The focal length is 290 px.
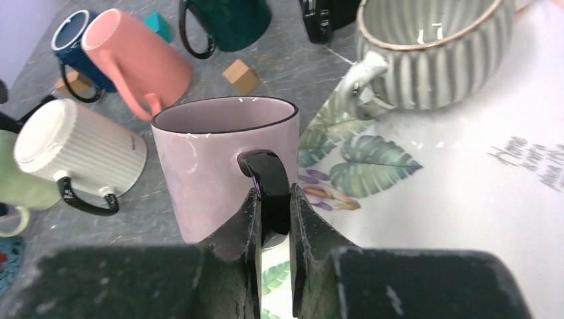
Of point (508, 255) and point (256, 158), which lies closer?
point (256, 158)

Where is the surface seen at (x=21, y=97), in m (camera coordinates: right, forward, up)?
(-0.520, 0.572, 0.127)

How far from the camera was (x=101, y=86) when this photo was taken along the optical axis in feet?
1.418

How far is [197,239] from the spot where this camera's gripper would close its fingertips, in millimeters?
62

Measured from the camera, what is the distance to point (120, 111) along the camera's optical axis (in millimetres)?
415

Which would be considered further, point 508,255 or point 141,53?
point 141,53

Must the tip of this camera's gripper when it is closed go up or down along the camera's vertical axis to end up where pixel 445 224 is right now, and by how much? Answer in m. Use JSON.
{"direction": "down", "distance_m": 0.028}

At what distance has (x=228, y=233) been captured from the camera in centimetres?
8.6

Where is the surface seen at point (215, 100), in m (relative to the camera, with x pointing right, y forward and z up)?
(-0.048, 0.210, 0.044)

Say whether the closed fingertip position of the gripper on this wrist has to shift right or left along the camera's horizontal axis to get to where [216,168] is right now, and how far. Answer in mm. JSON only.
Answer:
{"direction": "left", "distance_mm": 31}

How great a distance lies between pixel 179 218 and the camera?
0.570 ft

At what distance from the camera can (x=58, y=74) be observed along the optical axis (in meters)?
0.548

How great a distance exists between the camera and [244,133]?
0.457 feet

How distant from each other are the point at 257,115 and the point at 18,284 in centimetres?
38.9

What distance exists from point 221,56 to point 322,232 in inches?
13.39

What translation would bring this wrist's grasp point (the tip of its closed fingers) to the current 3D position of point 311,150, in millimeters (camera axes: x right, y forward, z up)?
(30, 110, 26)

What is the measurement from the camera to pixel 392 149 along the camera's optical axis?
23.1 centimetres

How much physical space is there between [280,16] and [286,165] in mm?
272

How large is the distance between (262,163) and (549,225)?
183mm

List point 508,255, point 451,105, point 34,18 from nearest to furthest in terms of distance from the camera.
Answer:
point 508,255, point 451,105, point 34,18

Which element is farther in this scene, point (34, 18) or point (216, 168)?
point (34, 18)

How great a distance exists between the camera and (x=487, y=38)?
0.167 m

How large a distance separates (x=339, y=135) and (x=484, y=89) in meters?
0.116

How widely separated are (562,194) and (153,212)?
1.136ft

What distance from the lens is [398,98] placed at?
0.688ft

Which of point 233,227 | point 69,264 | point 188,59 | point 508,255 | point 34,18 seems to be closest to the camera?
point 69,264

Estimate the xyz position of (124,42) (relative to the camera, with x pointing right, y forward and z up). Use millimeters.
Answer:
(-166, 303, 126)
